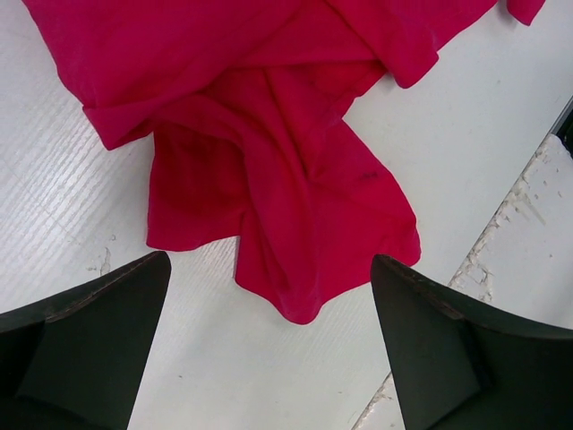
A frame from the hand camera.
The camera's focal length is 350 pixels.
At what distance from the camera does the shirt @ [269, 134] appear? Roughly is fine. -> 9 in
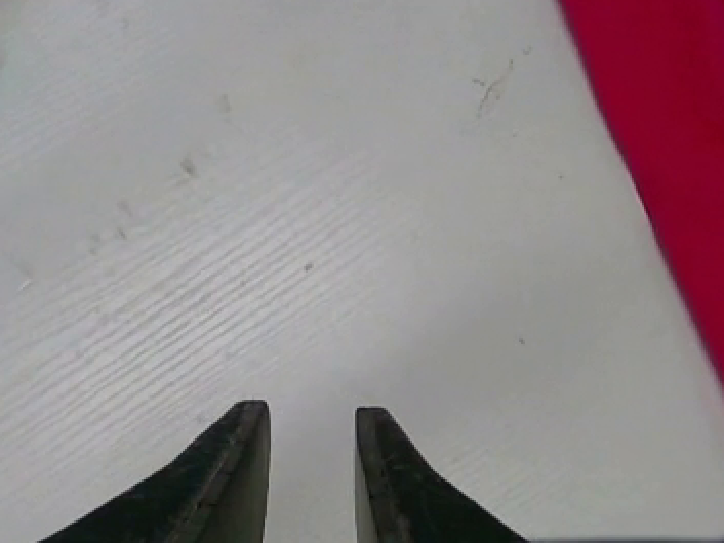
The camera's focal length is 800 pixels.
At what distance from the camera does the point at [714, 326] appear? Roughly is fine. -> 13 in
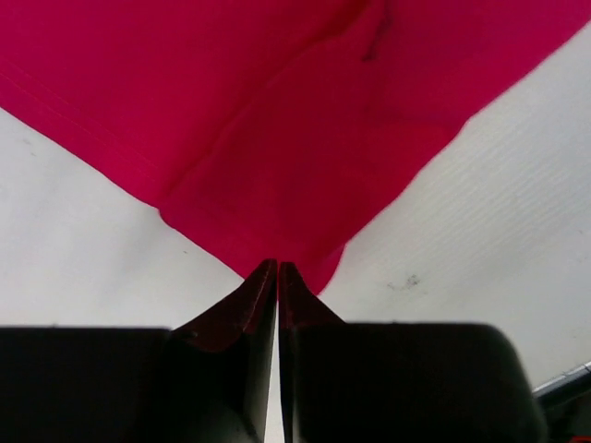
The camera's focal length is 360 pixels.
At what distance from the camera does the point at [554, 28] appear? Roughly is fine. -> 5 in
